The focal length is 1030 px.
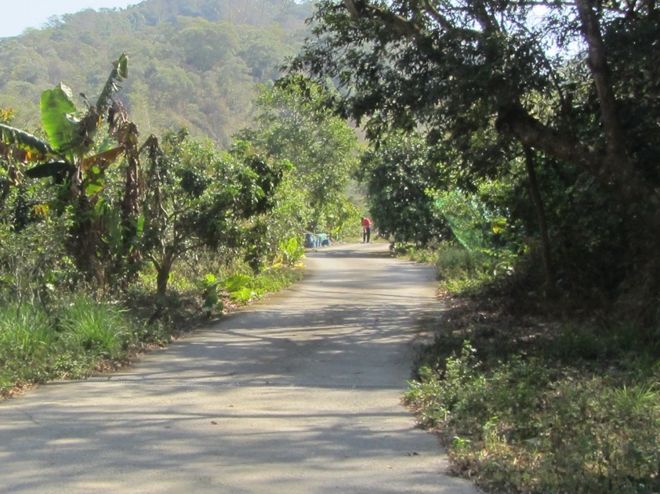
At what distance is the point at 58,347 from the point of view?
40.3 feet

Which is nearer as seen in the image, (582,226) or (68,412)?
(68,412)

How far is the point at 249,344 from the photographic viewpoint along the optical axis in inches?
611

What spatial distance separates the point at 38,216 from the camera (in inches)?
657

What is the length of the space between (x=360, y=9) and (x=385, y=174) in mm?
24034

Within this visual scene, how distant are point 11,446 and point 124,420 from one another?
4.48ft

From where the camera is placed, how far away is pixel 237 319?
63.8 feet

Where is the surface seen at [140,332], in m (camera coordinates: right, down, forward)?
(-2.75, 1.24, 14.79)

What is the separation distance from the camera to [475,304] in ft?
65.5

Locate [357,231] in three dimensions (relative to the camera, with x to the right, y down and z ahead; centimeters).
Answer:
(195, -119, 8060)

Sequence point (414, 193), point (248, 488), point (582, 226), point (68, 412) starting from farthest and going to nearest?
point (414, 193), point (582, 226), point (68, 412), point (248, 488)

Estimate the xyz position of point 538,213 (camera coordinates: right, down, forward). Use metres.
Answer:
(3.35, -0.55, 17.68)

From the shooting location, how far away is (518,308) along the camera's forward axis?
705 inches

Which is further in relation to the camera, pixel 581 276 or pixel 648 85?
pixel 581 276

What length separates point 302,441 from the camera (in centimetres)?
847

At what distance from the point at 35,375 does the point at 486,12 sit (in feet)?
27.2

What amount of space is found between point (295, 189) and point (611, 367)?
26122 millimetres

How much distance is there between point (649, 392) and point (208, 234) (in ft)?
37.5

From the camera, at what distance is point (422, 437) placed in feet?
28.5

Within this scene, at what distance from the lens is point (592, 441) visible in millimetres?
7455

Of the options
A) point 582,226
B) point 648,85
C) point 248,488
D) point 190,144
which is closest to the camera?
point 248,488

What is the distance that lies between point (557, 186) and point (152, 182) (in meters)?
6.86

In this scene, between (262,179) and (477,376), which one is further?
(262,179)
